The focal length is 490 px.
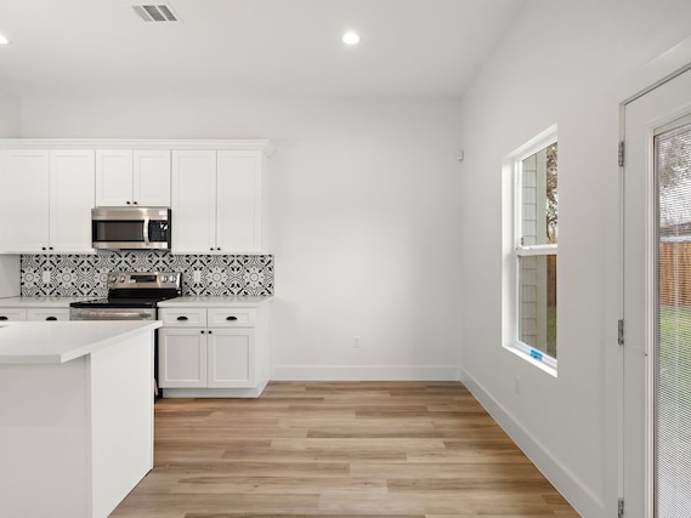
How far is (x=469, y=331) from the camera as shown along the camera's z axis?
466cm

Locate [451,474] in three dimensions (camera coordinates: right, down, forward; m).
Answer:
(0.62, 1.26, 2.83)

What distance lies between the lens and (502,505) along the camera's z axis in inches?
97.7

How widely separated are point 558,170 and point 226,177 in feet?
9.90

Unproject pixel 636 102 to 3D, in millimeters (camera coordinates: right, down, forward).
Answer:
(1163, -625, 1928)

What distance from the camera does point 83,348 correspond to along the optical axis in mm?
2111

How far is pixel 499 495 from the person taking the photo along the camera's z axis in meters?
2.58

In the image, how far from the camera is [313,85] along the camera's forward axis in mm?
4666

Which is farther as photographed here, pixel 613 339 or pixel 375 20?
pixel 375 20

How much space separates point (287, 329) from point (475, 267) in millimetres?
1987

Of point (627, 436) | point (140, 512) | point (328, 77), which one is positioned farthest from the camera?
point (328, 77)

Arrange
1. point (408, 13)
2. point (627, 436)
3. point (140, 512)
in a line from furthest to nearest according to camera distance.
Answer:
point (408, 13), point (140, 512), point (627, 436)

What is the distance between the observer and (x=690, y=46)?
158 centimetres

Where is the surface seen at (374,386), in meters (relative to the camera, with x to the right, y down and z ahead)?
(0.29, 1.25, 4.79)

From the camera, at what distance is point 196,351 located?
4.40 metres

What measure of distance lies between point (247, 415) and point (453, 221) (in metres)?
2.73

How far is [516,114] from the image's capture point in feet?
10.9

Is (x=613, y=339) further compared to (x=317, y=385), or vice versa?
(x=317, y=385)

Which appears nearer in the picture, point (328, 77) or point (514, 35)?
point (514, 35)

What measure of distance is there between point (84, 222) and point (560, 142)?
418 cm

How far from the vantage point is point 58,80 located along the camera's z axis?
15.1 ft

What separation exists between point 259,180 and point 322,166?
721mm

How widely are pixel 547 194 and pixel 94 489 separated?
2.97 m
